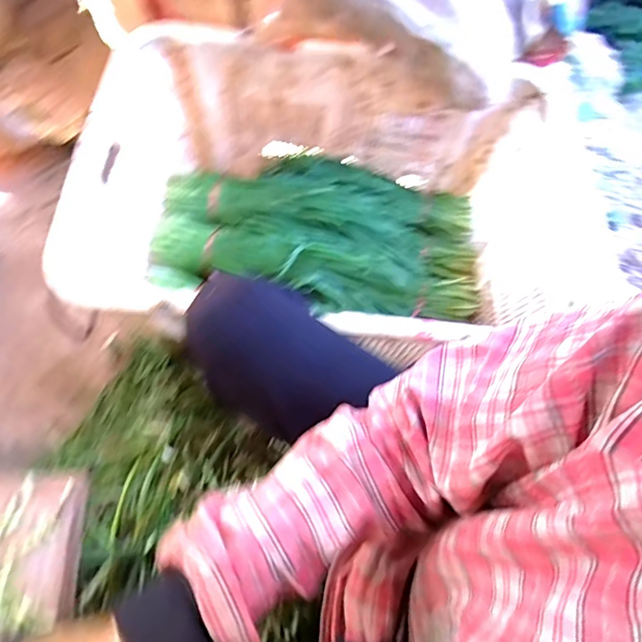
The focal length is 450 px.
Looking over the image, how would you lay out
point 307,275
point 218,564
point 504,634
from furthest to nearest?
point 307,275
point 218,564
point 504,634

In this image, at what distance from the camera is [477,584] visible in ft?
0.870

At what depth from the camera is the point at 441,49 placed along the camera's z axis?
600mm

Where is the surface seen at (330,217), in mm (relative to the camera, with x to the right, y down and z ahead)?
(17, -180, 779)

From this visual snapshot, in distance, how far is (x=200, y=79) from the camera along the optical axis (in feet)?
2.459

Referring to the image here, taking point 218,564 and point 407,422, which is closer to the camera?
point 218,564

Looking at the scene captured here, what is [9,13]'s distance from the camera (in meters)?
1.044

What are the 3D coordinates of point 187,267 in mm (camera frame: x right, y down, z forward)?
(-230, -92, 774)

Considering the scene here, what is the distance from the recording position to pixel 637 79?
1.439 m

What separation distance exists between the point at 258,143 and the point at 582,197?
2.904ft

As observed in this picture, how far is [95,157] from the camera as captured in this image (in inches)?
24.34

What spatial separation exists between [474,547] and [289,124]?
0.777m

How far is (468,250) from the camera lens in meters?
0.884

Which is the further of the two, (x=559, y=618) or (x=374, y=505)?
(x=374, y=505)

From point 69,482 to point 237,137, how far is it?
0.681m

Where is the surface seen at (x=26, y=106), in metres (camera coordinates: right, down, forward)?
(-0.718, -0.523, 1.090)

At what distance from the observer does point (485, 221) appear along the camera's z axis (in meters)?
1.223

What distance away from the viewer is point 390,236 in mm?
802

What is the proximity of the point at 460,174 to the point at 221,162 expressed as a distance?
0.491 m

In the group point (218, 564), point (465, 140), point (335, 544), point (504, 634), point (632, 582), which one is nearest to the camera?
point (632, 582)

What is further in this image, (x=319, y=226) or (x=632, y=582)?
(x=319, y=226)

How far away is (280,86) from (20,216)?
612 millimetres

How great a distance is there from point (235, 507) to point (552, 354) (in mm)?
216
